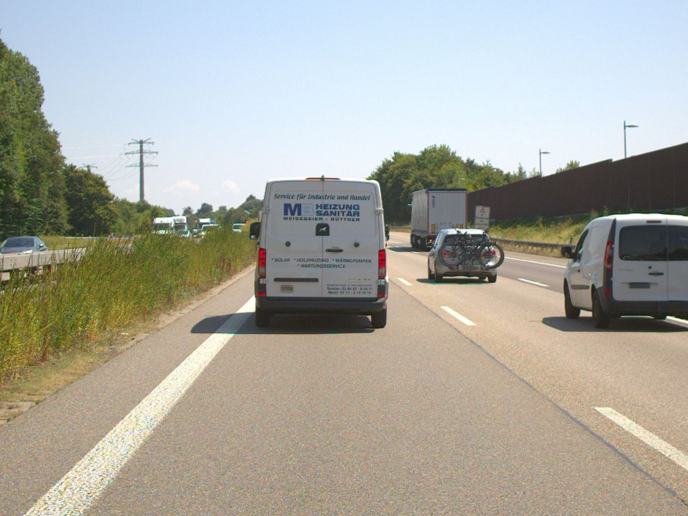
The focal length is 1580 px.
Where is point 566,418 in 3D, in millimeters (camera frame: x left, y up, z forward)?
(-1820, -1305, 12931)

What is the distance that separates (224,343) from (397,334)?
3.24 metres

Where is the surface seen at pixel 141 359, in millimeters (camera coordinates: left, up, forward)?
(2335, -1161, 18278)

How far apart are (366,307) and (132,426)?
10321 millimetres

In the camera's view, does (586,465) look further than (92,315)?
No

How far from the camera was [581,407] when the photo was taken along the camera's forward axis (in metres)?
13.7

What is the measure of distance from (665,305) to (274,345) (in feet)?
21.1

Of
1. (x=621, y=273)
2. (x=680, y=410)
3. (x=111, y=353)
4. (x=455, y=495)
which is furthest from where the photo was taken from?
(x=621, y=273)

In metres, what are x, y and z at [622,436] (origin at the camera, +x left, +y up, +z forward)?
(-2.09, -1.33, 11.89)

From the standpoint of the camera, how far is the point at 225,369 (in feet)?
55.5

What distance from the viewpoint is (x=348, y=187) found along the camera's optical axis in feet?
73.0

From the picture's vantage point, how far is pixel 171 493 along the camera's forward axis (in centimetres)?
908

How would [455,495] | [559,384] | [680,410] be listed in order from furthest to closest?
[559,384]
[680,410]
[455,495]

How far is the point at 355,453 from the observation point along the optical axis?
1073 cm

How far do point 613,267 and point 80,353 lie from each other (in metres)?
9.29

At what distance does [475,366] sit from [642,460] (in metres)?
7.00

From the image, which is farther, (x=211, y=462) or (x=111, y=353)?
(x=111, y=353)

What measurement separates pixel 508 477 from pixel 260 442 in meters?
2.12

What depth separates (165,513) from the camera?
332 inches

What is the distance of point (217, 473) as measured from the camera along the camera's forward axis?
32.1ft

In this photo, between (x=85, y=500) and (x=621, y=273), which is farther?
(x=621, y=273)

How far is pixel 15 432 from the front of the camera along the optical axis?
11.8 m

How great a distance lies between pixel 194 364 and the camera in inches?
688
